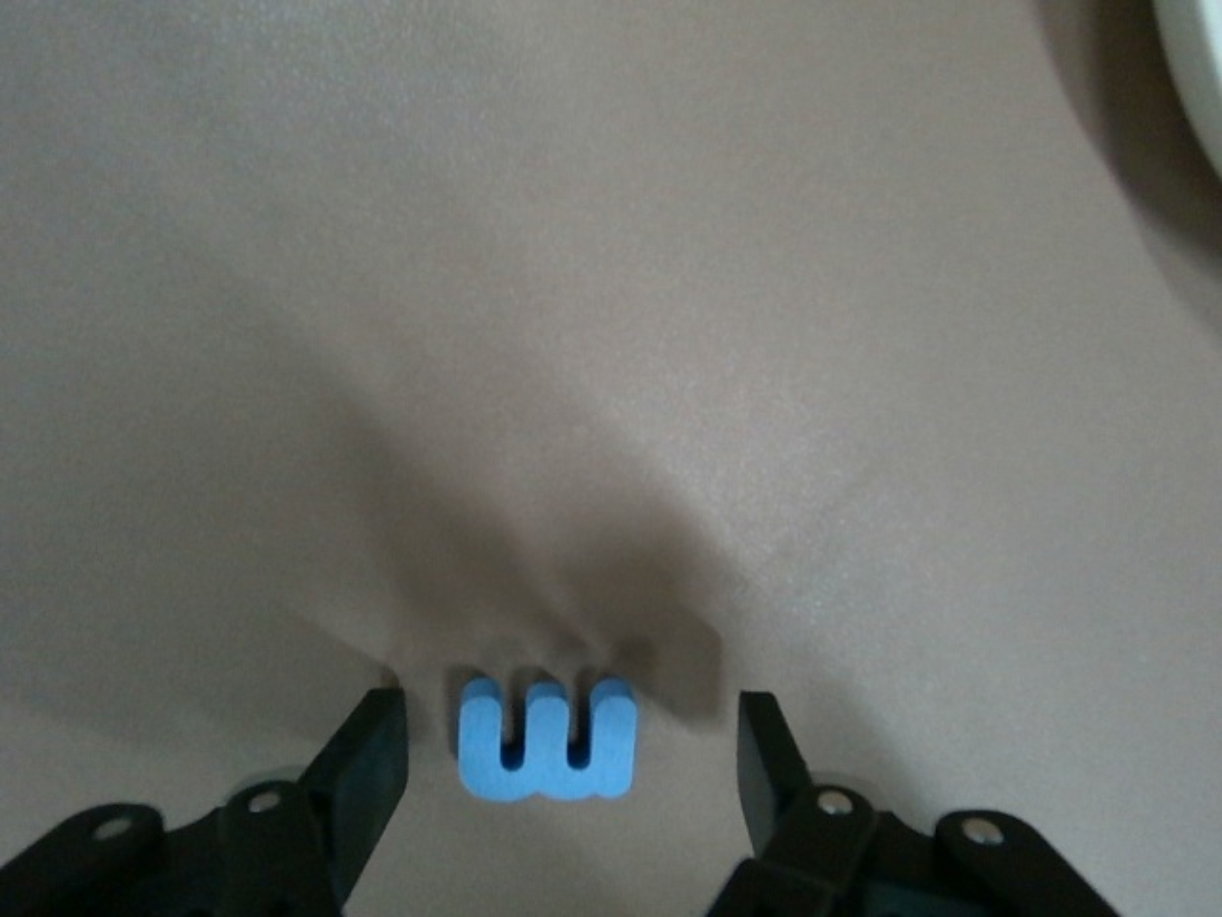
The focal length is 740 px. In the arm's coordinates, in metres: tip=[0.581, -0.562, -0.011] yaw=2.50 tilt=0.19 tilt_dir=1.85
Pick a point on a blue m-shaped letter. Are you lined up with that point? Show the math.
Blue m-shaped letter: pixel (541, 763)
Where the gripper would land: (570, 746)
Gap right in the image ≈ -0.007 m
Gap up in the image ≈ 0.003 m
Image right, in the arm's axes = (cos(yaw), sin(yaw)) = (cos(2.50), sin(2.50)) = (-0.801, 0.598)
Image up, in the arm's axes = (-sin(yaw), cos(yaw)) = (-0.598, -0.801)
Move = gap right × image right + gap up × image up = -0.007 × (-0.801, 0.598) + 0.003 × (-0.598, -0.801) = (0.004, -0.007) m
Goal = tip + move = (0.581, -0.562) + (0.004, -0.007) = (0.585, -0.569) m
Distance to move = √(0.004² + (-0.007)²) = 0.008 m
Lined up (within 0.02 m)? 0.008 < 0.02, so yes
